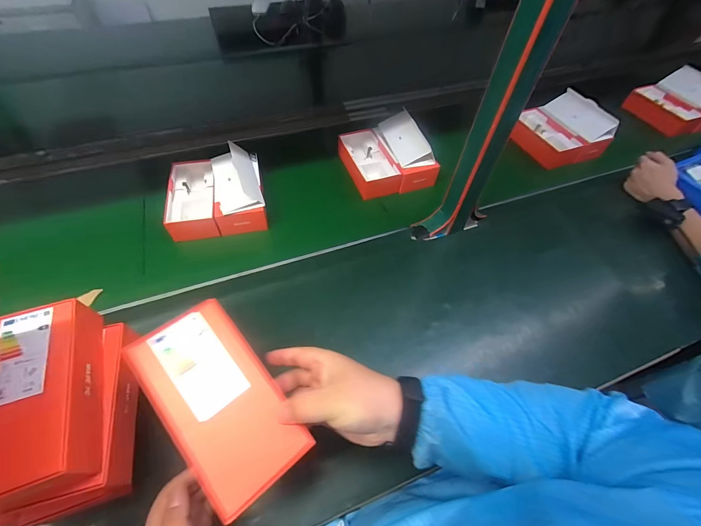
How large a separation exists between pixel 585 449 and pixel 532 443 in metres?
0.042

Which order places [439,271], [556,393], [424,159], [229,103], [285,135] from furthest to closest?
[229,103] > [285,135] > [424,159] > [439,271] > [556,393]

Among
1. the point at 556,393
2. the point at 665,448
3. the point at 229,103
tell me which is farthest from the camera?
the point at 229,103

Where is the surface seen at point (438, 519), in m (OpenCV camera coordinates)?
(0.075, 0.220, 0.272)

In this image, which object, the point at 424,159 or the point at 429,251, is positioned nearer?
the point at 429,251

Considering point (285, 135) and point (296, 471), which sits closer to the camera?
point (296, 471)

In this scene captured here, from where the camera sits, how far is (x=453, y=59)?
5.521 ft

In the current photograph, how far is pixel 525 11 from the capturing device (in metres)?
0.368

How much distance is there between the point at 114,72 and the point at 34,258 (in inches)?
34.43

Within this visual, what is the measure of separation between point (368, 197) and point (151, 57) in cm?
164.5

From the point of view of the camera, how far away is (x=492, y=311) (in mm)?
576

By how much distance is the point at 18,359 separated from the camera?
325mm

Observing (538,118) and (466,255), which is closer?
(466,255)

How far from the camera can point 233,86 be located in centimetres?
129.0

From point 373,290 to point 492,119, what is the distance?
32.8 centimetres

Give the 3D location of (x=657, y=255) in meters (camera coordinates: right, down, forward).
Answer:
(0.659, -0.015, 0.684)

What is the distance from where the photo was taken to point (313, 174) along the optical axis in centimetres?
80.9

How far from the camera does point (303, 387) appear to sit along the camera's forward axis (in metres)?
0.375

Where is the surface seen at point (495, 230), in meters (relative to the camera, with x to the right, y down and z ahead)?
(0.313, -0.070, 0.687)

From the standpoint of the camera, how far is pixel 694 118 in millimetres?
877

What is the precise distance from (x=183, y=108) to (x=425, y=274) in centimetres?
121.4

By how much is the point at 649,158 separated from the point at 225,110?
55.04 inches

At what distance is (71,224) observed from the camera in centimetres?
64.4
